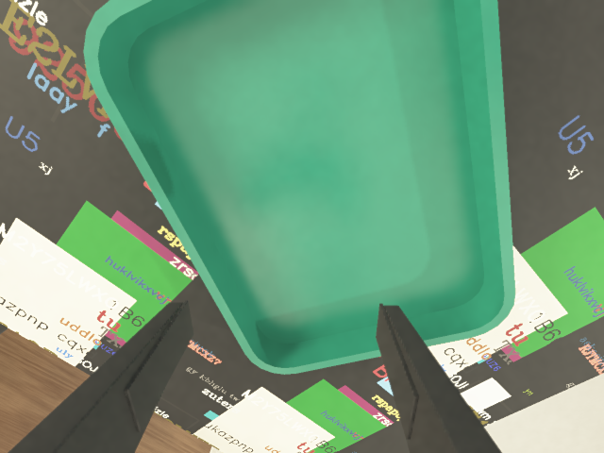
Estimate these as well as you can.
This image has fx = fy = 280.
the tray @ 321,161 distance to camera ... 0.145 m
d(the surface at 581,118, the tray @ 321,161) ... 0.124 m
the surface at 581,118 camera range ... 0.134 m
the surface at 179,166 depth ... 0.149 m
